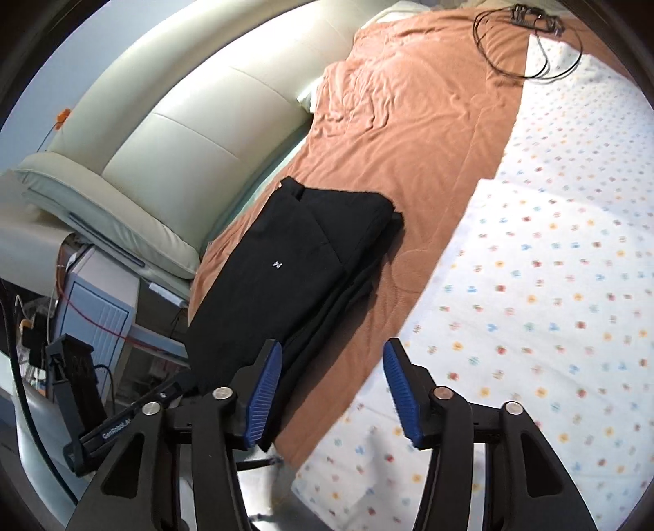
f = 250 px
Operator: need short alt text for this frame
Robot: Gripper above a bed with dark garment
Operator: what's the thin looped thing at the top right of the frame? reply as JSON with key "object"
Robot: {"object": "black cable"}
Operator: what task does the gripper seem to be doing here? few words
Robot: folding or picking up clothing
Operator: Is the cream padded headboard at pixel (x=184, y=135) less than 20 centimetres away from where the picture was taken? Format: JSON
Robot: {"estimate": false}
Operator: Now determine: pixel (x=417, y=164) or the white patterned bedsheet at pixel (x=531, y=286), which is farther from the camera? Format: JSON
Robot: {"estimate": "pixel (x=417, y=164)"}
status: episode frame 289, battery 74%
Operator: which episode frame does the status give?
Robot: frame 289
